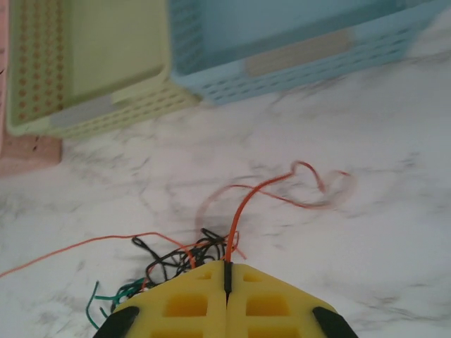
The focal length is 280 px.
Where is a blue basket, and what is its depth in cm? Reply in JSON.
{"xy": [238, 49], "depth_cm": 31.1}
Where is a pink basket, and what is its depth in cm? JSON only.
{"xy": [24, 154], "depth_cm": 32.5}
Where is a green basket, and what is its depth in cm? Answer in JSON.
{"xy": [89, 67], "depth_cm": 38.3}
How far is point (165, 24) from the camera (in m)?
0.245
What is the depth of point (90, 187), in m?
0.355
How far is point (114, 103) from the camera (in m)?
0.256
